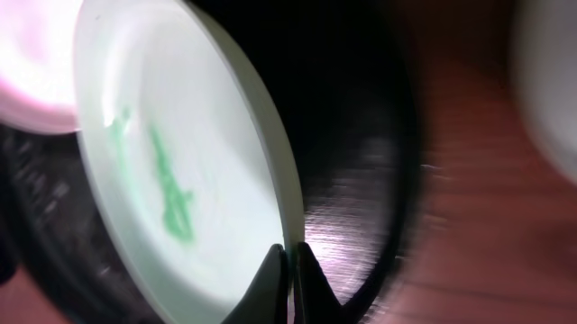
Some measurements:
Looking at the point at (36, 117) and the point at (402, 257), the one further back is the point at (36, 117).
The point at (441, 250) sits 18.1cm from the camera.
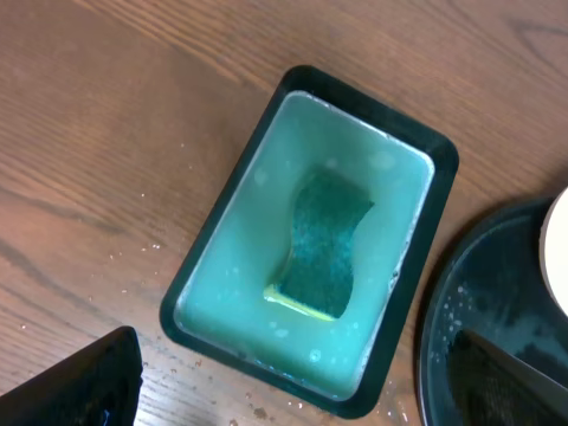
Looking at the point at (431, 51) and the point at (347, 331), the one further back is the point at (431, 51).
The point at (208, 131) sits 36.9cm from the camera.
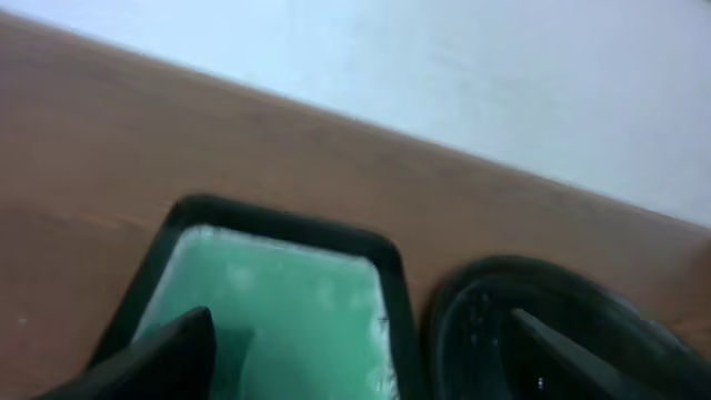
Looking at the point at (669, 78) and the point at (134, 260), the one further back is the point at (669, 78).
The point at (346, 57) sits 55.4cm from the camera.
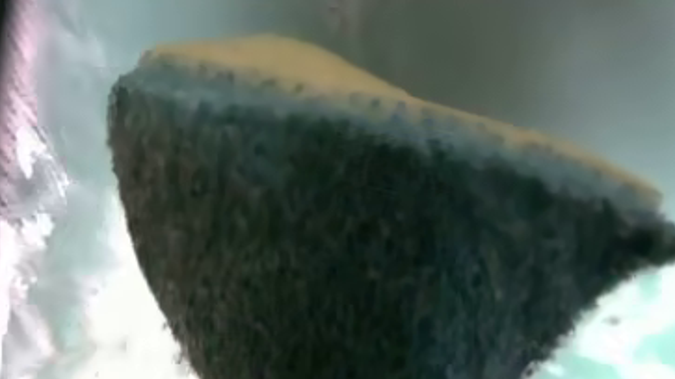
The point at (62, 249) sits 13.1cm from the camera.
